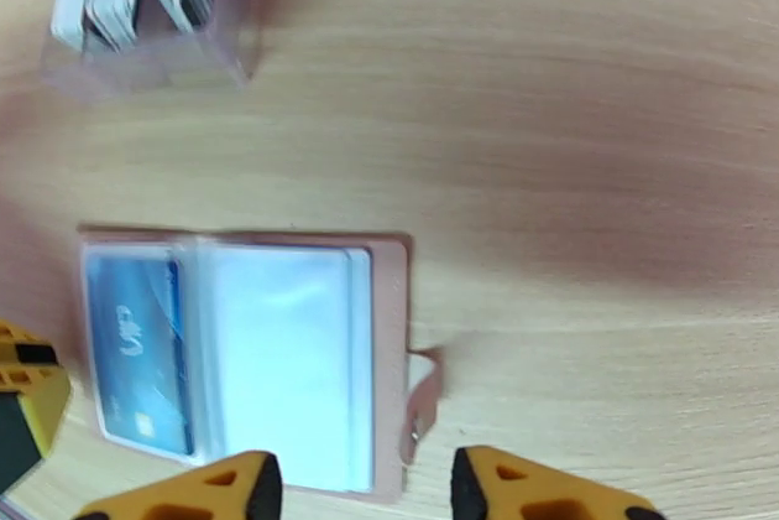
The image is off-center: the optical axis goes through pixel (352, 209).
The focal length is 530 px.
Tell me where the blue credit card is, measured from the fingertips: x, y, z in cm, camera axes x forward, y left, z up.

[11.3, 9.9, 1.7]

